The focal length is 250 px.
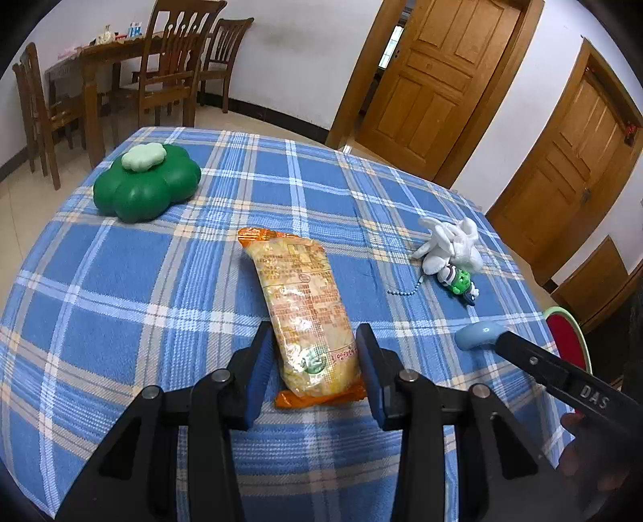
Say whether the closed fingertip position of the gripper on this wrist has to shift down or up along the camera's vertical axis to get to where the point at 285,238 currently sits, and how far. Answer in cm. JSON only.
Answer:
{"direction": "up", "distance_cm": 5.0}

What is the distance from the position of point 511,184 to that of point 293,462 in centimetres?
196.4

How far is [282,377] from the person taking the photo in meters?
0.102

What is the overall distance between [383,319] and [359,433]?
0.075 meters

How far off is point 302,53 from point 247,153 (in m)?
1.773

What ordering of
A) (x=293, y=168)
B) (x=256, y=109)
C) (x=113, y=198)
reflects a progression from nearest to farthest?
(x=113, y=198) → (x=293, y=168) → (x=256, y=109)

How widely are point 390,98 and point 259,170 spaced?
198.0cm

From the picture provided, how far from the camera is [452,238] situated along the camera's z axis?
189 mm

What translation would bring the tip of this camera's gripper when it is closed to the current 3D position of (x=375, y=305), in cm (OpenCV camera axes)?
(3.8, -0.8, 3.0)

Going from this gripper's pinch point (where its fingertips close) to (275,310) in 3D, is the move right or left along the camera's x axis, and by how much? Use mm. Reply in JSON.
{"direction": "left", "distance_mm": 19}

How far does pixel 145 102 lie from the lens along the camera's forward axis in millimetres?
736

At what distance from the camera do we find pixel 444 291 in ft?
0.631

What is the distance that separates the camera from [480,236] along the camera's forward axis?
0.294 metres

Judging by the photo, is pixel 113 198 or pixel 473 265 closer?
pixel 113 198

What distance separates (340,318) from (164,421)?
0.089m

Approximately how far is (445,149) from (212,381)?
6.614 ft

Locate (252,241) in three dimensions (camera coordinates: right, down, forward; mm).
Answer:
(-36, -13, 130)

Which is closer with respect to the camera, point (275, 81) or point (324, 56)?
point (324, 56)

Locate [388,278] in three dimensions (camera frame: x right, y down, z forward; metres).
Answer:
(0.053, 0.010, 0.182)

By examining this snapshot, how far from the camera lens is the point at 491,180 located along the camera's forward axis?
1359 mm

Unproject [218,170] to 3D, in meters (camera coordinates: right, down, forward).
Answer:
(-0.096, -0.091, 0.211)

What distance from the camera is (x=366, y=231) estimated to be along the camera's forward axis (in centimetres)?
21.0

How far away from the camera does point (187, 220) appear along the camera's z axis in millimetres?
160

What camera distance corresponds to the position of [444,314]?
174 millimetres

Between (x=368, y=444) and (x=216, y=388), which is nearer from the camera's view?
(x=216, y=388)

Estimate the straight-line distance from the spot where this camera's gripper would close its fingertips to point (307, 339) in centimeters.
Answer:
2.5

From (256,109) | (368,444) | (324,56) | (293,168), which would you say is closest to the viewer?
(368,444)
